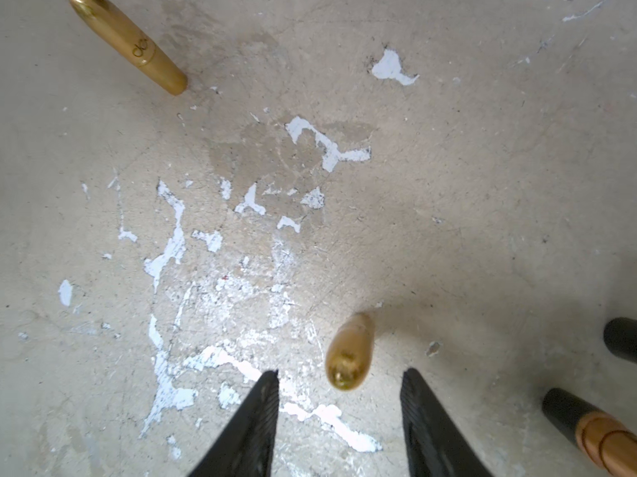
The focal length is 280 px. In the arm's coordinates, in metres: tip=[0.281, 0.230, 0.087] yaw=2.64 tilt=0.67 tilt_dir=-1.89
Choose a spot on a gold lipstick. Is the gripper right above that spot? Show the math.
Gold lipstick: at (349, 354)
Where the gripper would land: (341, 380)
Gap right in the picture ≈ 0.002 m
Gap up in the picture ≈ 0.008 m
Picture right, in the arm's axes = (cos(yaw), sin(yaw)) = (cos(2.64), sin(2.64)) = (-0.877, 0.481)
Picture up, in the arm's axes = (-sin(yaw), cos(yaw)) = (-0.481, -0.877)
Move = gap right × picture right + gap up × picture up = 0.002 × (-0.877, 0.481) + 0.008 × (-0.481, -0.877) = (-0.006, -0.006) m
Goal = tip + move = (0.281, 0.230) + (-0.006, -0.006) = (0.275, 0.224) m
Length of the move = √((-0.006)² + (-0.006)²) = 0.008 m
Lined up (within 0.02 m)? 0.008 < 0.02, so yes
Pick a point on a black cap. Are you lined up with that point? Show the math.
Black cap: at (565, 412)
Where the gripper would land: (341, 380)
Gap right in the picture ≈ 0.101 m
Gap up in the picture ≈ -0.024 m
Picture right, in the arm's axes = (cos(yaw), sin(yaw)) = (cos(2.64), sin(2.64)) = (-0.877, 0.481)
Picture up, in the arm's axes = (-sin(yaw), cos(yaw)) = (-0.481, -0.877)
Move = gap right × picture right + gap up × picture up = 0.101 × (-0.877, 0.481) + (-0.024) × (-0.481, -0.877) = (-0.077, 0.070) m
Goal = tip + move = (0.281, 0.230) + (-0.077, 0.070) = (0.204, 0.300) m
Length of the move = √((-0.077)² + 0.070²) = 0.104 m
Lined up (within 0.02 m)? 0.104 ≥ 0.02, so no
